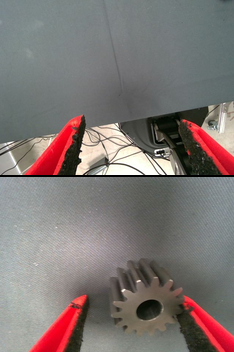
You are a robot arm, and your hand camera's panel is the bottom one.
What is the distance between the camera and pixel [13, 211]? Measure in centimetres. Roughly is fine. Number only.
8
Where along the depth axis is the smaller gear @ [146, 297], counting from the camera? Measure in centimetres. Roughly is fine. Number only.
7
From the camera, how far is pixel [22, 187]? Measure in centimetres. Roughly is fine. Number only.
7
